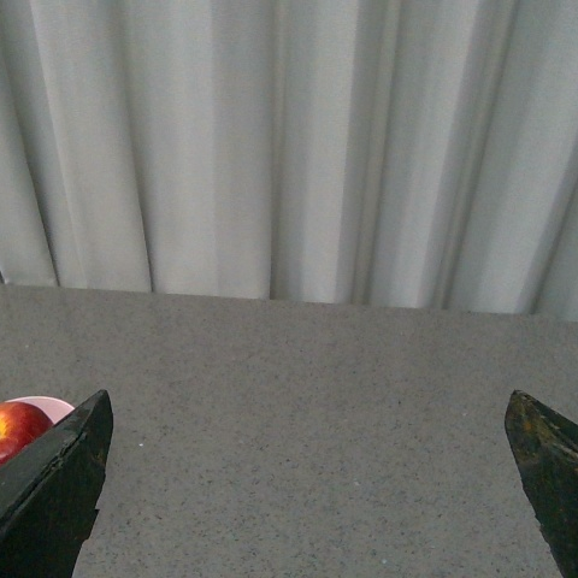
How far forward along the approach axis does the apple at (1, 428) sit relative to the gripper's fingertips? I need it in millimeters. around 186 mm
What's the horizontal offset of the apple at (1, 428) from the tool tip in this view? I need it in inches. left: 8.1 in
